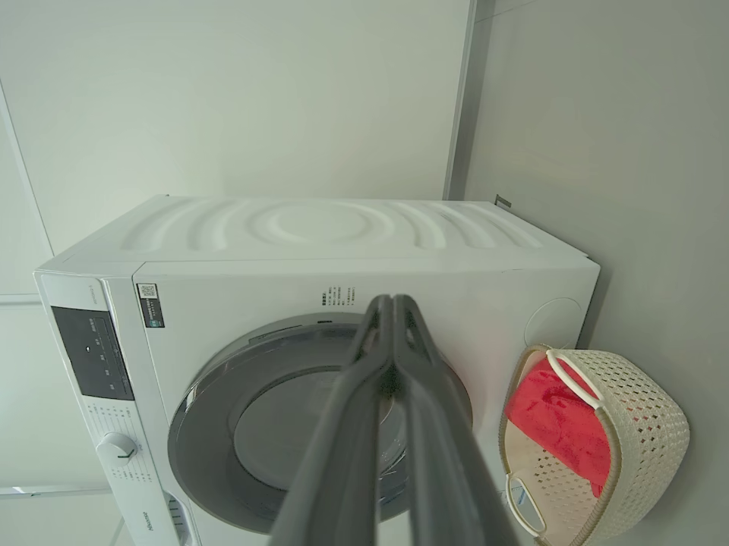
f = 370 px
Estimate, in the real 3D scene, the distance from the spot at pixel (514,301) to the spot at pixel (384,26). (Unit: cm) A rough figure will do. Don't use digits. seventy-five centimetres
Estimate the distance between the camera and the spot at pixel (48,527). (Unit: cm) A rough figure will do. Don't use digits. one hundred twenty-two centimetres
Find the distance between the spot at pixel (218,389) and the camera. (Unit: cm) A rough figure will do. Don't use digits. forty-eight centimetres
